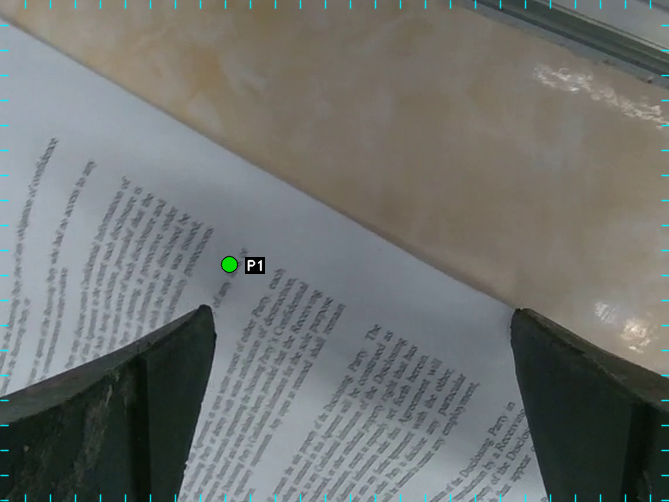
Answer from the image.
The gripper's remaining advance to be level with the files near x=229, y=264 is 24 mm.
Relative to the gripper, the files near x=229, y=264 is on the left.
